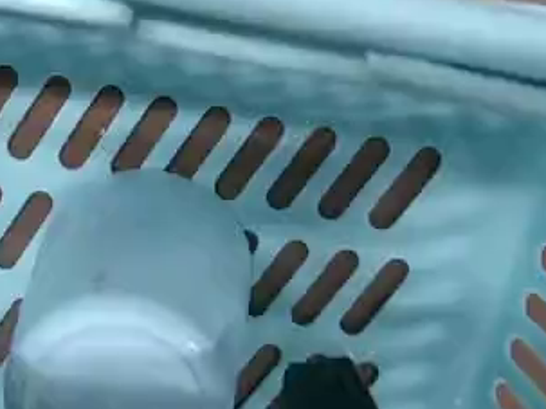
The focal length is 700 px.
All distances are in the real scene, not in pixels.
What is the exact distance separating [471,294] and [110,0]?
209 millimetres

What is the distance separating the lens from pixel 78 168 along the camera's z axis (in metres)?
0.23

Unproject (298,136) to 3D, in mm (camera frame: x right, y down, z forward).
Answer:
(8, -23, 239)

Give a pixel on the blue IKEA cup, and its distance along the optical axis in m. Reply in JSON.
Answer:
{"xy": [127, 337], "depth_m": 0.162}

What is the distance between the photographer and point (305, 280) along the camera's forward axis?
25.6cm

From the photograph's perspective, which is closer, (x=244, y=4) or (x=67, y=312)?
(x=244, y=4)

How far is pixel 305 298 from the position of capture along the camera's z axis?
0.26 meters

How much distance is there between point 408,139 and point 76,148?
0.371 feet

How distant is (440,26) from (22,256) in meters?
0.20

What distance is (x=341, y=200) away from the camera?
248 mm

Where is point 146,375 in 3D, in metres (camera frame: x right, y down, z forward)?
(-0.030, 0.040, 0.165)

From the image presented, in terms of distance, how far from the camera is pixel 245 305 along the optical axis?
220 millimetres

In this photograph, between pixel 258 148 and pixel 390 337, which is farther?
pixel 390 337

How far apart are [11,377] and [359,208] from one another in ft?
0.43

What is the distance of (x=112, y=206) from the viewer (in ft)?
0.70

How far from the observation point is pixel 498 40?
0.09 m

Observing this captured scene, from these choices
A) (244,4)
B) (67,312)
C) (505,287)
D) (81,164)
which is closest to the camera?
(244,4)

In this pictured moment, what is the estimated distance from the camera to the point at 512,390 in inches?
9.76
